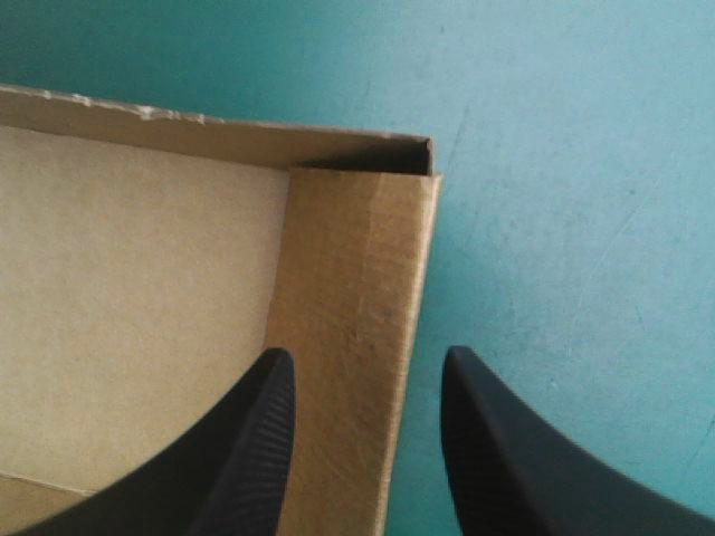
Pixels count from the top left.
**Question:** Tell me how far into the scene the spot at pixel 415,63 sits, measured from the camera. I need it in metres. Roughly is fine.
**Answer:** 0.25 metres

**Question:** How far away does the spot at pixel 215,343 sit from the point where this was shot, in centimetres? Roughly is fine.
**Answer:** 26 centimetres

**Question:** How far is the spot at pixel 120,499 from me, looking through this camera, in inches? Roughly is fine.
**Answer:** 3 inches

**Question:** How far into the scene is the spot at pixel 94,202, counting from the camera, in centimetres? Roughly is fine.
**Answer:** 26 centimetres

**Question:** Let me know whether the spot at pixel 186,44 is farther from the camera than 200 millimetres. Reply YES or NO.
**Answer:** YES

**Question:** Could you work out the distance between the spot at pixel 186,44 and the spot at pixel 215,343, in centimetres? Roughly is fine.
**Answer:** 14 centimetres

